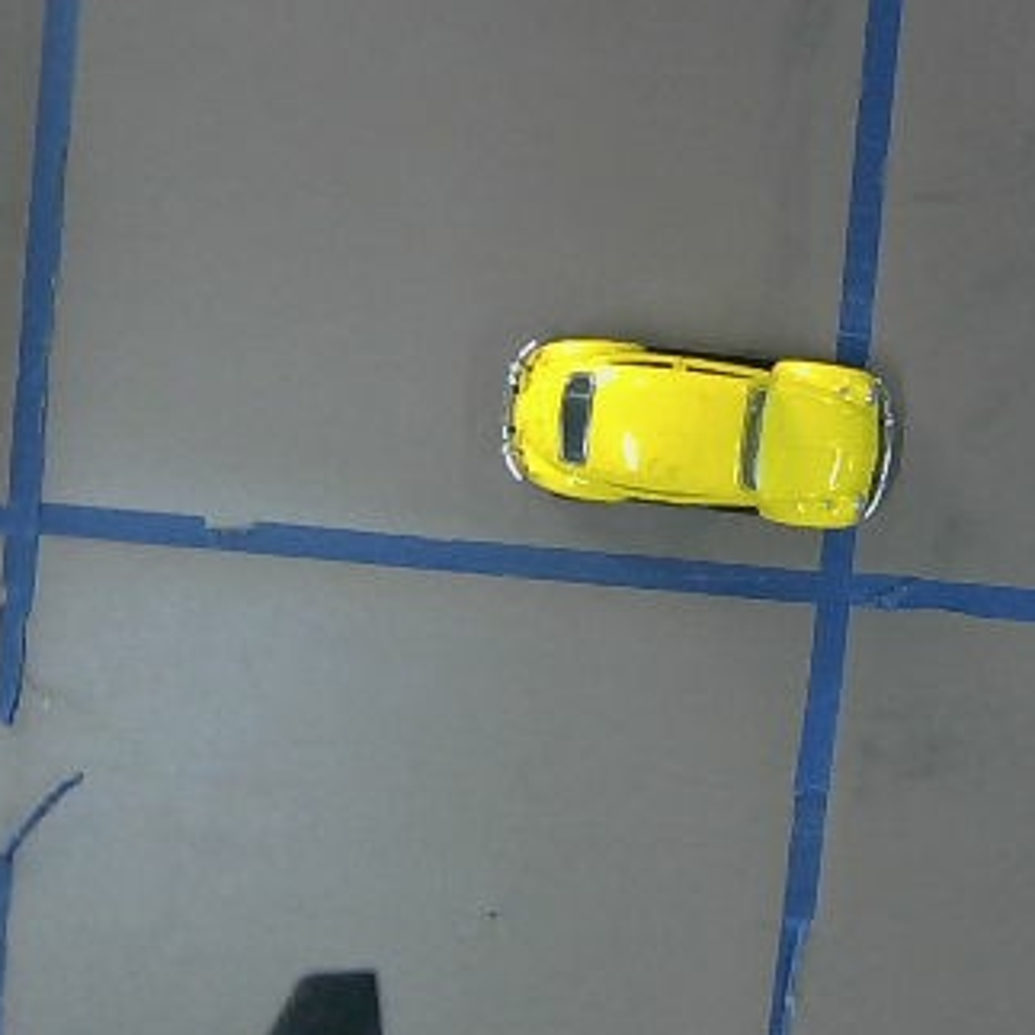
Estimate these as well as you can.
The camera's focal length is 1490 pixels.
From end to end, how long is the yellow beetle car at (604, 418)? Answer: 11.3 centimeters
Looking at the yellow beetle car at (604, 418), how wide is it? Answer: 4.1 centimeters
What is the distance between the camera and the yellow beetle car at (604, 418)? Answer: 40.9 centimeters
